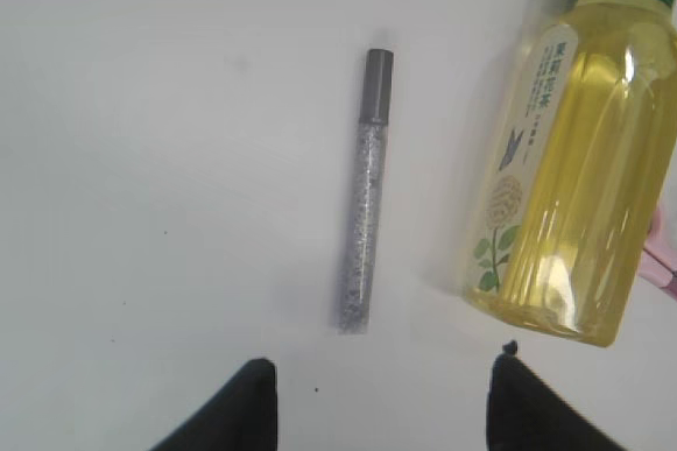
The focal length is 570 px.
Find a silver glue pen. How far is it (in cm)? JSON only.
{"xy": [362, 198], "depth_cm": 25.6}
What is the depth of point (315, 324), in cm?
26.9
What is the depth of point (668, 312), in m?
0.310
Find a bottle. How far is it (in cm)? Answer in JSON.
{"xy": [570, 185], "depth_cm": 23.1}
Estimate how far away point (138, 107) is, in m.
0.243
